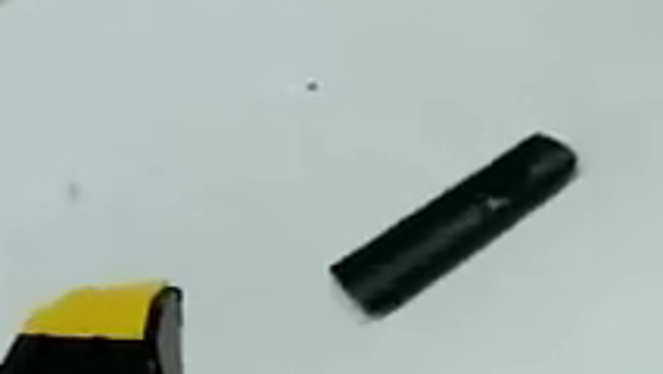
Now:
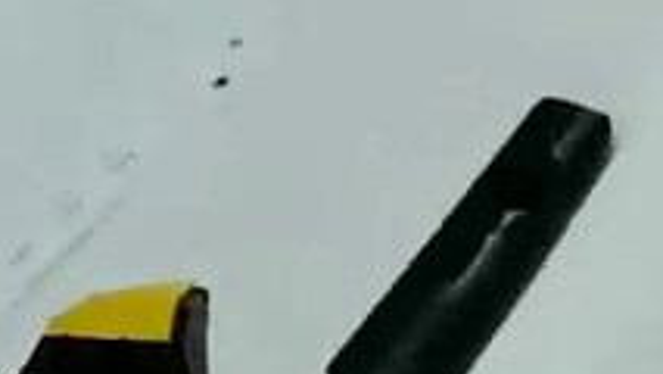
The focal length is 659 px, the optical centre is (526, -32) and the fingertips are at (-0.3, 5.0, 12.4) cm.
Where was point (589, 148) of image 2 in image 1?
[554, 176]
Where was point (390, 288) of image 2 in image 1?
[392, 227]
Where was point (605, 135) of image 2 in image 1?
[569, 169]
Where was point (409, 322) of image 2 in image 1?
[396, 253]
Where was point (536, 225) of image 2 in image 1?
[503, 214]
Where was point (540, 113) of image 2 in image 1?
[529, 143]
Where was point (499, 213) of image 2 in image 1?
[484, 198]
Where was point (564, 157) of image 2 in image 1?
[536, 176]
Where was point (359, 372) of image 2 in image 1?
[353, 275]
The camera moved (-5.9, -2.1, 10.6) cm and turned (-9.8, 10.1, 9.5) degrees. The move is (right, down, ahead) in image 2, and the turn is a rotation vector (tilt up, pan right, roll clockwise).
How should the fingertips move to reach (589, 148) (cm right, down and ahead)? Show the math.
In image 1: (554, 176)
Lens distortion: small
Corrected for the turn = (554, 176) rotated by (9.8, -10.1, -9.5) degrees = (463, 60)
Shift in x = 463 - 589 = -126 px
Pixels from centre = 463 - 526 = -63 px
Depth = (focal length · move right - pixels from centre · move ahead) / shift = (659 · (-5.9) - (-63) · 10.6) / (-126) = (-3888.1 - (-667.8)) / (-126) = -3220.3 / (-126) = 25.6 cm
Right of the camera ≈ 2.5 cm
Down from the camera ≈ 7.2 cm
From the fingertips = (right, down, depth) - fingertips = (2.5, 7.2, 25.6) - (-0.3, 5.0, 12.4) = (2.8, 2.2, 13.2) cm
Between the fingers? no
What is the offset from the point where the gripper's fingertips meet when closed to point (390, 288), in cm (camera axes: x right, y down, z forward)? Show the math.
In image 1: (392, 227)
Lens distortion: noticeable, but triangulation still works here
Corrected for the turn = (392, 227) rotated by (9.8, -10.1, -9.5) degrees = (313, 140)
Shift in y = 140 - 288 = -148 px
Pixels from centre = 140 - (-32) = 172 px
Depth = (focal length · move down - pixels from centre · move ahead) / shift = (659 · (-2.1) - 172 · 10.6) / (-148) = (-1383.9 - 1823.2) / (-148) = -3207.1 / (-148) = 21.7 cm
Right of the camera ≈ -4.9 cm
Down from the camera ≈ 11.7 cm
From the fingertips = (right, down, depth) - fingertips = (-4.9, 11.7, 21.7) - (-0.3, 5.0, 12.4) = (-4.6, 6.7, 9.3) cm
Between the fingers? no
